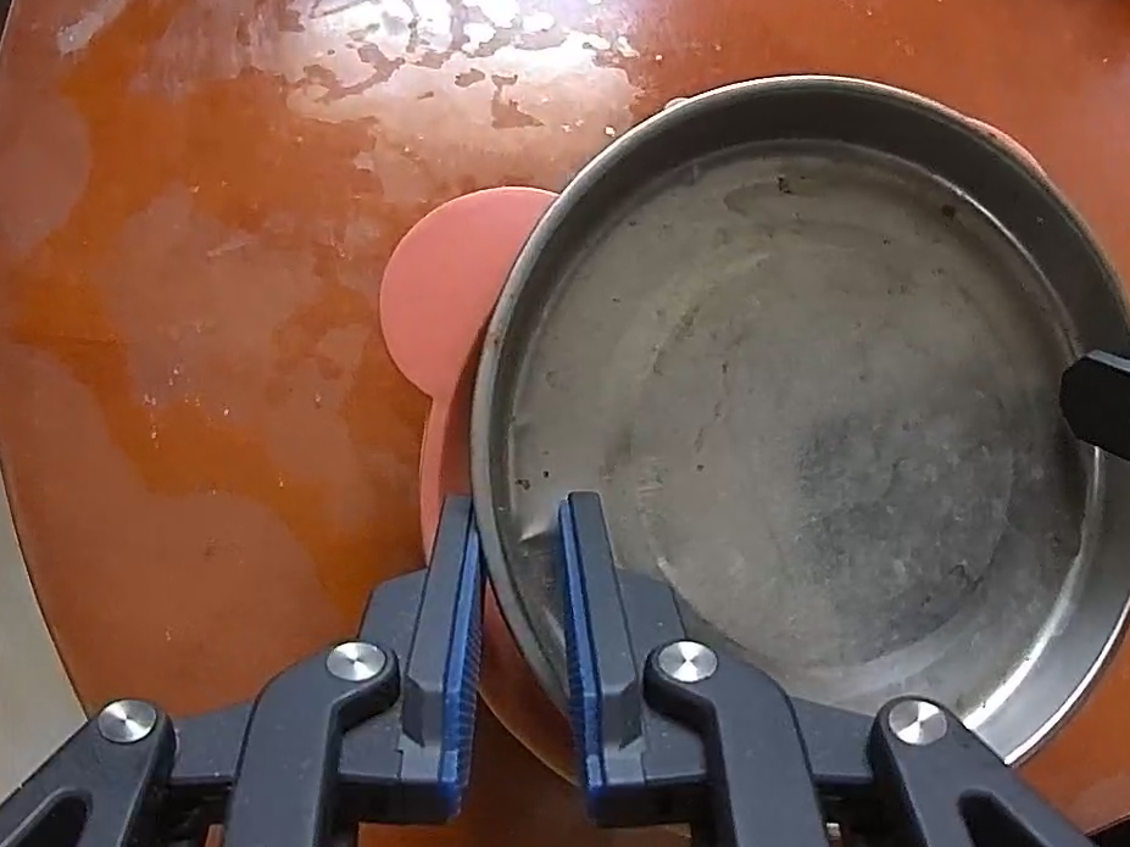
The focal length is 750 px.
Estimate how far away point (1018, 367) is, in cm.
13.9
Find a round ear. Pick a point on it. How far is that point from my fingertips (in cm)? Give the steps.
Where the fingertips would meet: pixel (527, 517), depth ~ 13.1 cm
Round ear: pixel (445, 271), depth ~ 14.6 cm
Ahead = object depth - fingertip depth = 14.6 - 13.1 = 1.5 cm
Right of the fingertips ~ -1.6 cm
Down from the fingertips ~ -4.5 cm
Straight-line distance = sqrt(ahead**2 + right**2 + down**2) = sqrt(1.5**2 + (-1.6)**2 + (-4.5)**2) = 5.0 cm
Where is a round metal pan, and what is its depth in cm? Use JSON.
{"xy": [796, 321], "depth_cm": 14.1}
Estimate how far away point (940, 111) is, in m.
0.133
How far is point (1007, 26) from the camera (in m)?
0.247
